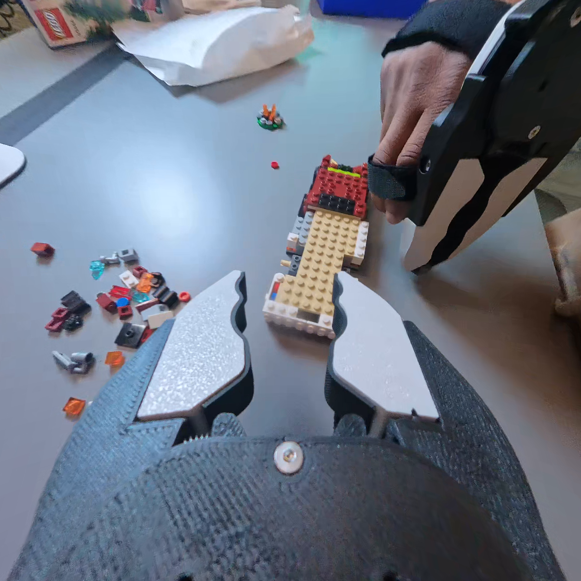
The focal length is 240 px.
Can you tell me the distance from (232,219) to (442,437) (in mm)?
222

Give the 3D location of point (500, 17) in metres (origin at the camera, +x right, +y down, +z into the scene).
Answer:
(0.094, -0.123, 0.110)

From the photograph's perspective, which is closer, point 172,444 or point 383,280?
point 172,444

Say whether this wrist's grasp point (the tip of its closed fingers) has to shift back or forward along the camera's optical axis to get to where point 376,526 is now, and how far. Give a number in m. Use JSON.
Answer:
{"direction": "back", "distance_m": 0.103}

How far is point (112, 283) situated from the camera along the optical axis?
0.194 meters

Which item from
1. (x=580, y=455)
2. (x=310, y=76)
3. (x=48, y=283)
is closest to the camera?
(x=580, y=455)

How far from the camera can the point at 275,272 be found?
0.208 meters

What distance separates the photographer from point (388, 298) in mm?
203

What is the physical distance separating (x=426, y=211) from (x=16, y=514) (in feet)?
0.921

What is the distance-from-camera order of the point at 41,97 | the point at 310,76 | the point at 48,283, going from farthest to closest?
the point at 310,76 → the point at 41,97 → the point at 48,283

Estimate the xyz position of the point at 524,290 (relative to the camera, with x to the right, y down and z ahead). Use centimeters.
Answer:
(20.6, 0.0, 21.4)

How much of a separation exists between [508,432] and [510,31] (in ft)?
0.708

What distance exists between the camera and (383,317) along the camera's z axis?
94 mm

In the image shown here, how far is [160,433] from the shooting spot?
0.188 ft

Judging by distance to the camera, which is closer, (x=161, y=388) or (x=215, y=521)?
(x=215, y=521)

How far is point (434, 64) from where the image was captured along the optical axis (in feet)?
0.431

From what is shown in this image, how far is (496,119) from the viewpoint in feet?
0.366

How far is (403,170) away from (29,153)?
0.365 meters

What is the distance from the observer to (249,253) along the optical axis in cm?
21.5

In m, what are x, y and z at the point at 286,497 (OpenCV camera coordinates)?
(-0.001, 0.038, 0.044)

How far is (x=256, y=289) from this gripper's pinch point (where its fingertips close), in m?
0.062

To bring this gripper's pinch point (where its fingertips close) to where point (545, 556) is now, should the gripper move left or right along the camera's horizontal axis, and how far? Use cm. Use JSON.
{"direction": "right", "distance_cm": 4.4}

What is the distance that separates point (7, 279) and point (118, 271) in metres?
0.080

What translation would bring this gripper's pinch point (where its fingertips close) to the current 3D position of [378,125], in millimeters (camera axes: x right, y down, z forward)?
(117, -209, 177)

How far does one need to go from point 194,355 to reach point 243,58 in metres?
0.441

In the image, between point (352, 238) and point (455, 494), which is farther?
point (352, 238)

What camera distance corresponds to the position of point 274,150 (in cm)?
28.4
